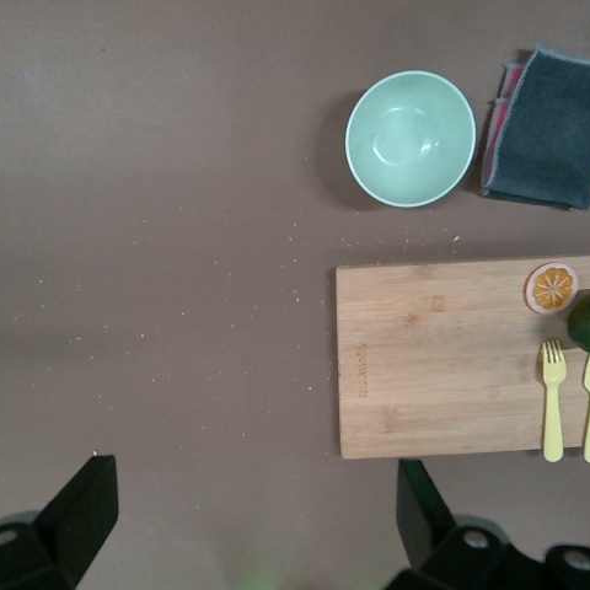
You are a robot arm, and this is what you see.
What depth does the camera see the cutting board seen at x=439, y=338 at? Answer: Somewhere near 53.0 centimeters.
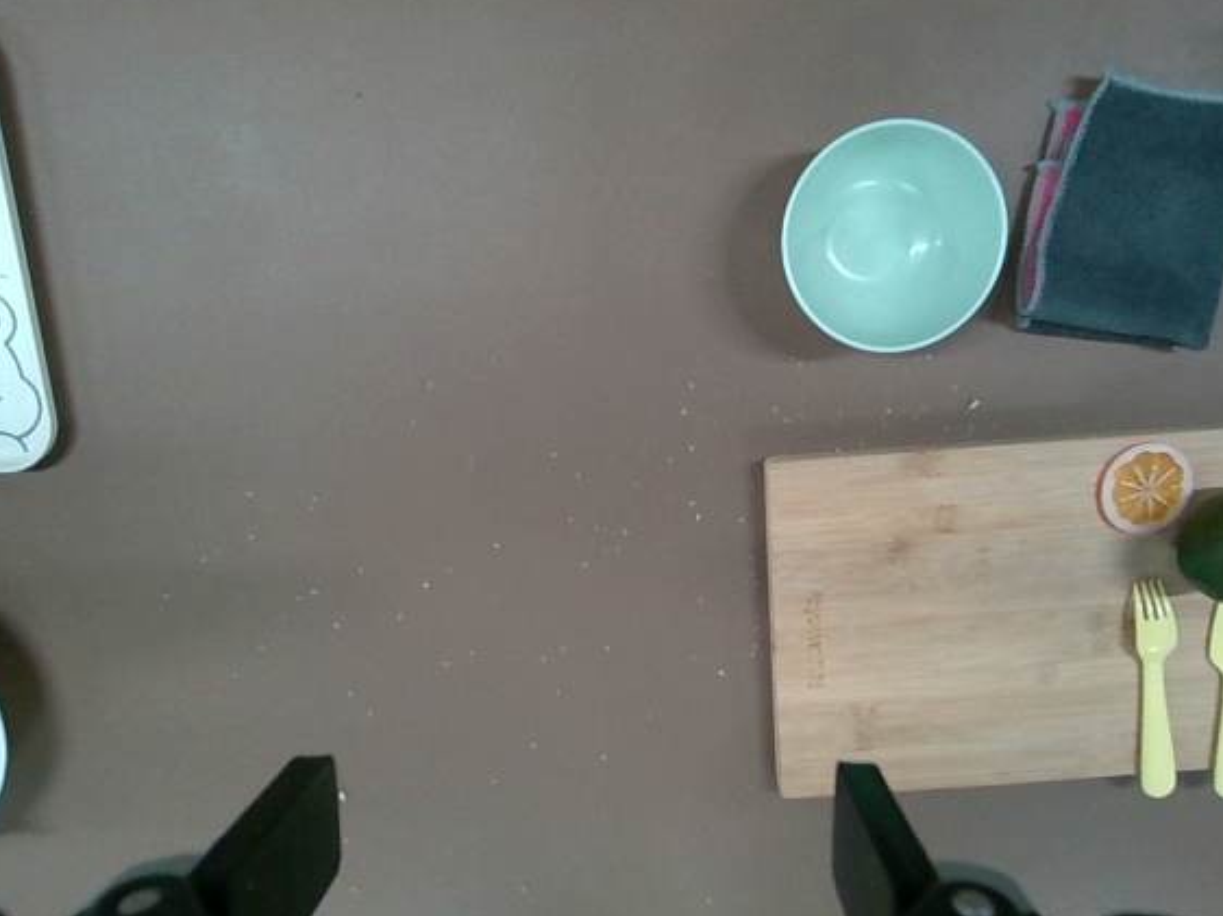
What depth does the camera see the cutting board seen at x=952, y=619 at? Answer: Somewhere near 53.8 centimeters.
